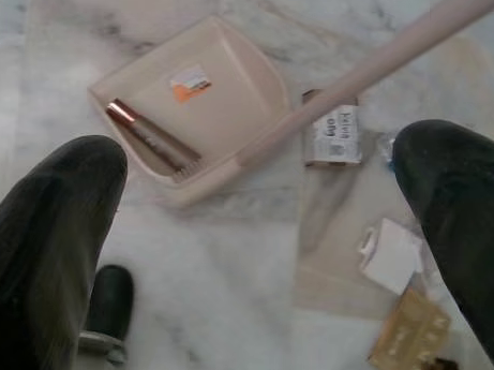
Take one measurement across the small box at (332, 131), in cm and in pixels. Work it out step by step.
Real size ~ 9.2 cm
Endpoints: (307, 131), (359, 131)
Apparent size = 359 - 307 = 52 px
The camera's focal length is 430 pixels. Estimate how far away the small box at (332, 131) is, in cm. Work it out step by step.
Distance = focal length * real size / apparent size = 430 * 9.2 / 52 = 76.1 cm
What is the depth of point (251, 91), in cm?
75.9
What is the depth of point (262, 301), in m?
0.71
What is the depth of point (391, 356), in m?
0.72
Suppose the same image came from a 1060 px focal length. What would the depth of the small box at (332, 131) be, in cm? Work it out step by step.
Distance = focal length * real size / apparent size = 1060 * 9.2 / 52 = 187.5 cm
